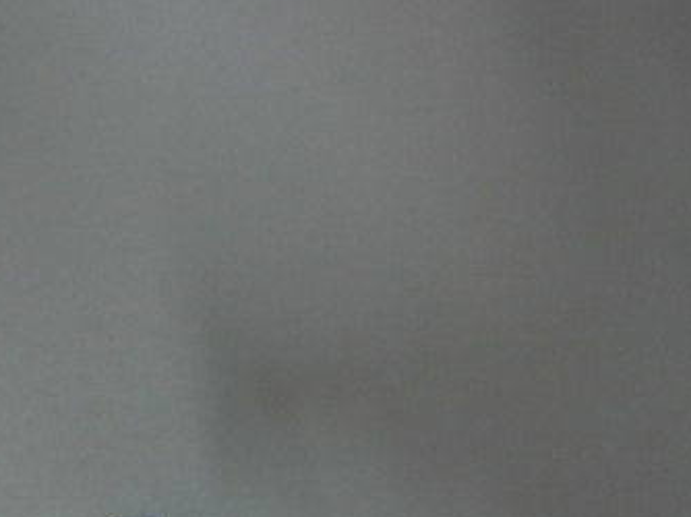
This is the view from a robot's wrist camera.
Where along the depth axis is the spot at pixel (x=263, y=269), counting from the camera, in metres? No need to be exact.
0.23 m
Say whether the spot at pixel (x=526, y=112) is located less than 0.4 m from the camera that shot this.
yes
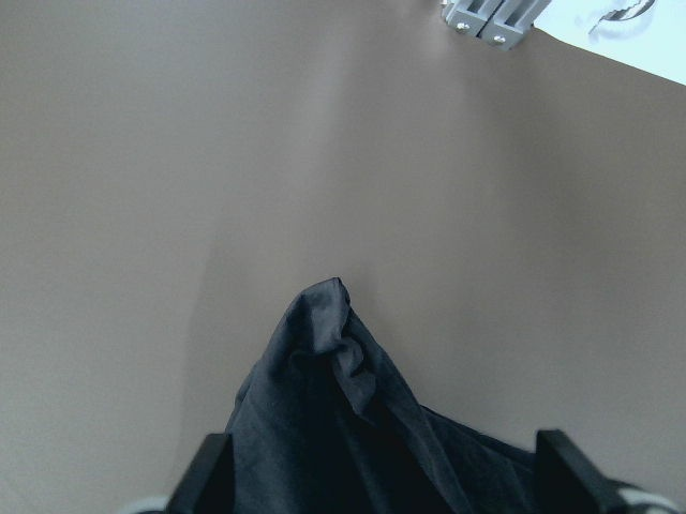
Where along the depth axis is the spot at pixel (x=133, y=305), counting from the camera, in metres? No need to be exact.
0.32 m
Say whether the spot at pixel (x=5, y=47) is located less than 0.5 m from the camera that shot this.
yes
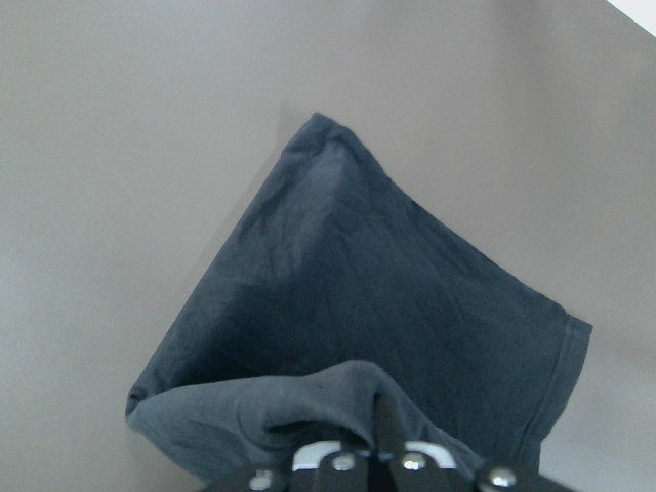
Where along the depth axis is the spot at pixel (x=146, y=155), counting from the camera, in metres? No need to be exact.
0.36 m
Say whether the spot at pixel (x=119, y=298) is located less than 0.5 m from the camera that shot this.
yes
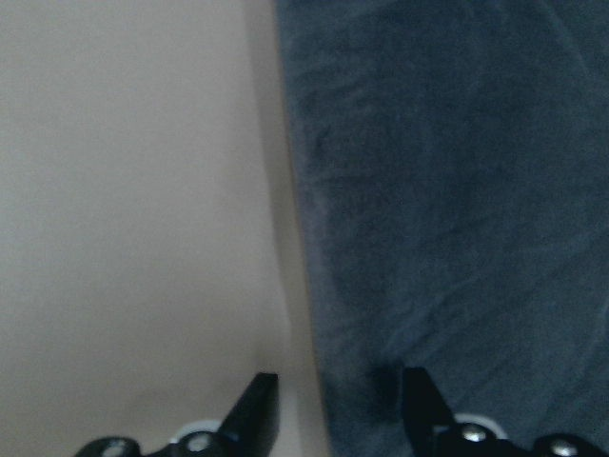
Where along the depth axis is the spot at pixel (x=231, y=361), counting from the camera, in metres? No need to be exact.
0.14 m
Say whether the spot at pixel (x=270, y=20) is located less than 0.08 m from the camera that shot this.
no
